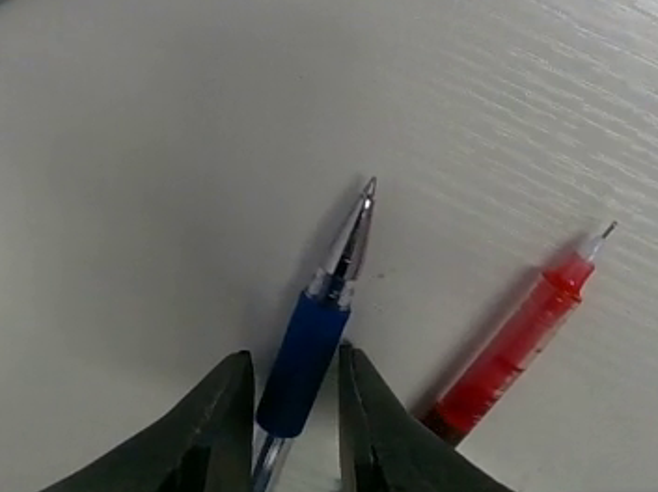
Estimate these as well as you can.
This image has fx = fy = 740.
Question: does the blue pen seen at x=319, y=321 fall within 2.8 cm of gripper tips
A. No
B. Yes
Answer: B

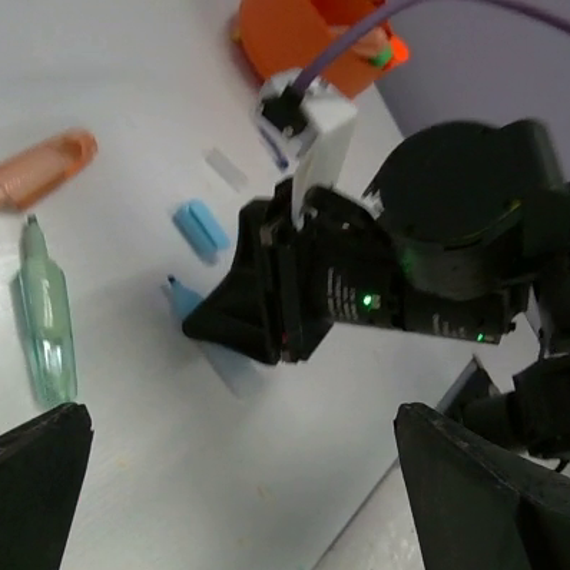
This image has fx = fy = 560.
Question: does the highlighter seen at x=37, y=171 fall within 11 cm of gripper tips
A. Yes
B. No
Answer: B

